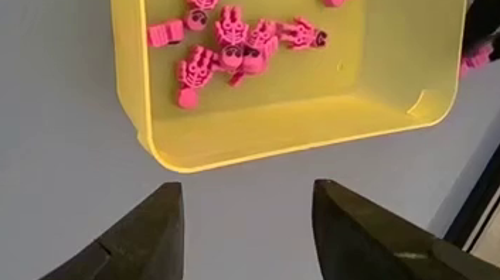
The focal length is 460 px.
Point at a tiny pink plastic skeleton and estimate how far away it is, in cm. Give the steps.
Pixel: (196, 68)
Endpoints: (178, 104), (206, 48)
Size in pixels = √((206 - 178)² + (104 - 48)²) = 63 px
Real size ≈ 3.4 cm
Distance = focal length · real size / size in pixels = 460 · 3.4 / 63 = 24.8 cm
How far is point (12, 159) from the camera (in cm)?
22.7
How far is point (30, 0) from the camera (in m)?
0.214
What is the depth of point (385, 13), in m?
0.288
